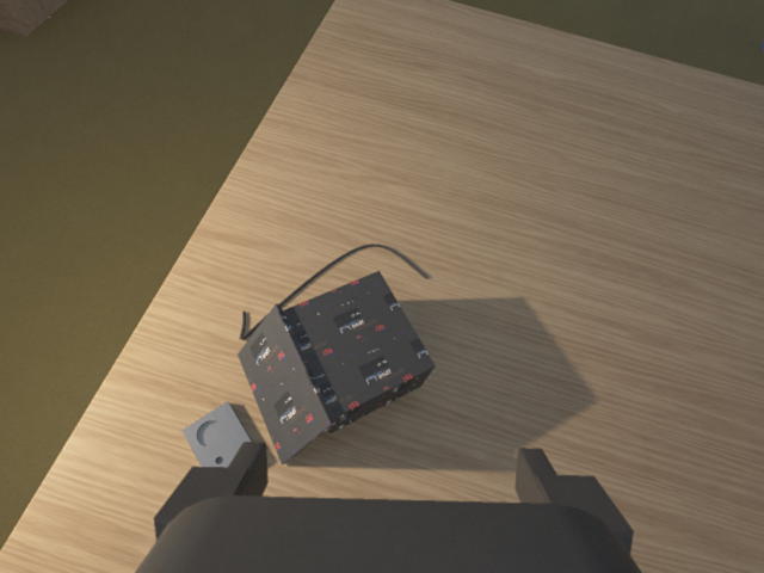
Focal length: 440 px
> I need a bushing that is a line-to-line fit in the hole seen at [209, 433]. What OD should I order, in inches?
0.9 inches
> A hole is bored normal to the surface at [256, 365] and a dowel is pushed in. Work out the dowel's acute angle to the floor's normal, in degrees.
56°
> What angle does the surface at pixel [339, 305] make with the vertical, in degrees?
90°
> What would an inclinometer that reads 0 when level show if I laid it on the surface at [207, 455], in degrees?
0°
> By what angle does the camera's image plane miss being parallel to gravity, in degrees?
62°
